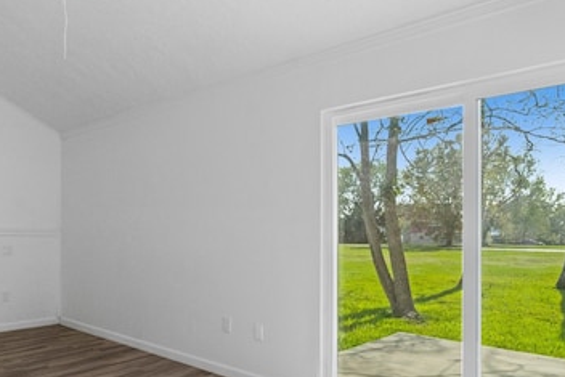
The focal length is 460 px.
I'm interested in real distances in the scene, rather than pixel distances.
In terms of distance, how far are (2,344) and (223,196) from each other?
2.78 m

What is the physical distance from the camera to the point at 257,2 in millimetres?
2963

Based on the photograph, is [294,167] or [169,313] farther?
[169,313]

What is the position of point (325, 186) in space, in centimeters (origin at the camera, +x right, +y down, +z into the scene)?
(26, 0, 325)

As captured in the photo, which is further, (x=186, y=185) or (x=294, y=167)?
(x=186, y=185)

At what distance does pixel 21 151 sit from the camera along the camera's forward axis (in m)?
4.99

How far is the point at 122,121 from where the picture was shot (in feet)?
15.0

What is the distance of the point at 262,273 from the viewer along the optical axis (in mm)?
3438

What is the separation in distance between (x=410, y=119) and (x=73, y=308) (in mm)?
4149

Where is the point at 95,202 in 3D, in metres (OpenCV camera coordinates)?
(-2.08, 0.15, 4.86)

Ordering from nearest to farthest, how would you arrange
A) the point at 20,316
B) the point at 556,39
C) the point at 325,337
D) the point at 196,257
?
the point at 556,39
the point at 325,337
the point at 196,257
the point at 20,316

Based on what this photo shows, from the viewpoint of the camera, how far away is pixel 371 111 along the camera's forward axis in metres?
3.20

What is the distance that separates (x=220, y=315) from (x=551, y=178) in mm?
2320

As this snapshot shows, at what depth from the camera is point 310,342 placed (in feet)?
10.3

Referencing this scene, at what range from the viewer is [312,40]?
3.19m

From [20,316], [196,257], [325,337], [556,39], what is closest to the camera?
[556,39]

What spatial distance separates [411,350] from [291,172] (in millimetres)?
1403

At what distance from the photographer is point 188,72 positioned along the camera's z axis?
3755 mm

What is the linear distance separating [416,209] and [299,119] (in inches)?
38.5

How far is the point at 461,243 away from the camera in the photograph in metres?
2.84

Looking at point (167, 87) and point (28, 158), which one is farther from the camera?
point (28, 158)

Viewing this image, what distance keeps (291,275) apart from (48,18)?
2.72 m

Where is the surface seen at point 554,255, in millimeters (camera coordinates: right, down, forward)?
(1362, 368, 2660)
